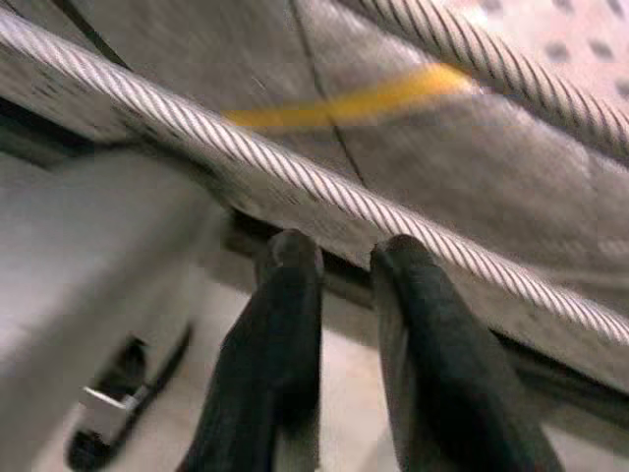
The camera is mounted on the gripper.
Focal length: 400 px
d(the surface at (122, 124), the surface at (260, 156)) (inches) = 3
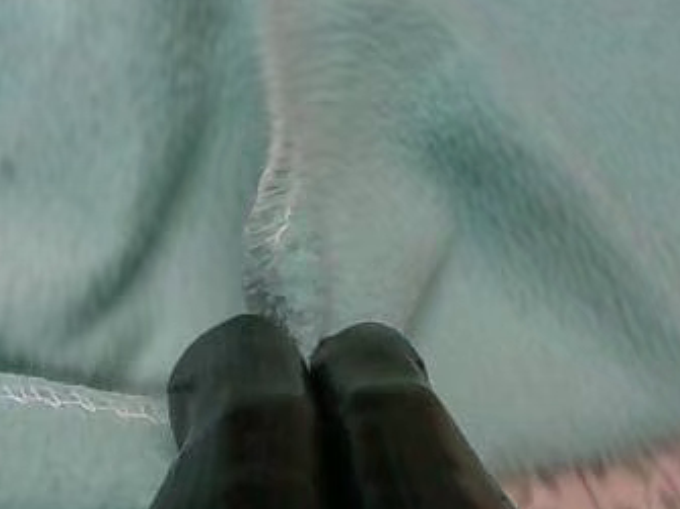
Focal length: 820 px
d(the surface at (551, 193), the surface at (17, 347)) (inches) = 4
